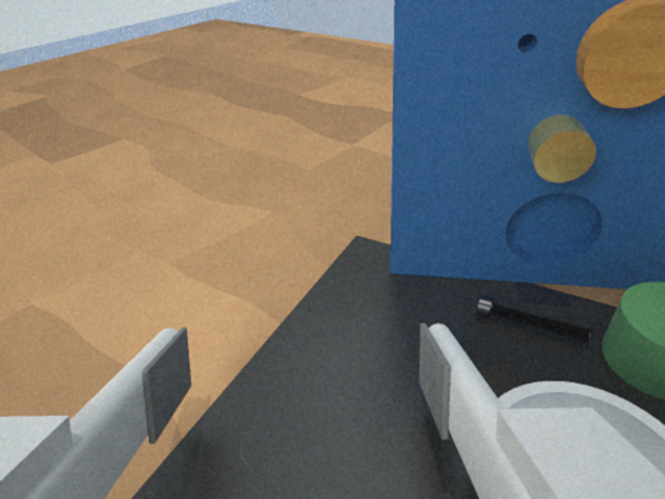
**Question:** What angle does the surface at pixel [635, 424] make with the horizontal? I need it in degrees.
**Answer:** 79

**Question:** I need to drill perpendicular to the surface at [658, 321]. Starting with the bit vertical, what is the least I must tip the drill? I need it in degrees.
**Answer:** 0

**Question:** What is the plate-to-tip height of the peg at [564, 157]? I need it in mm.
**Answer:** 14

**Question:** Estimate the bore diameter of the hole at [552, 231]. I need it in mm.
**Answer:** 36

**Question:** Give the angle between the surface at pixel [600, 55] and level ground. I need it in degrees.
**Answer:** 90

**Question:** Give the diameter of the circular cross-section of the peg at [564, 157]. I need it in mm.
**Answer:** 18

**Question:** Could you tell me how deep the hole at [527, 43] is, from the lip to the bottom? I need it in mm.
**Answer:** 7

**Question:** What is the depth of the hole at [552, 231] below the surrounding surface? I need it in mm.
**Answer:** 8

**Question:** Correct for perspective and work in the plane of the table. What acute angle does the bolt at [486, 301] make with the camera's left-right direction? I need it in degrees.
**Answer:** 28

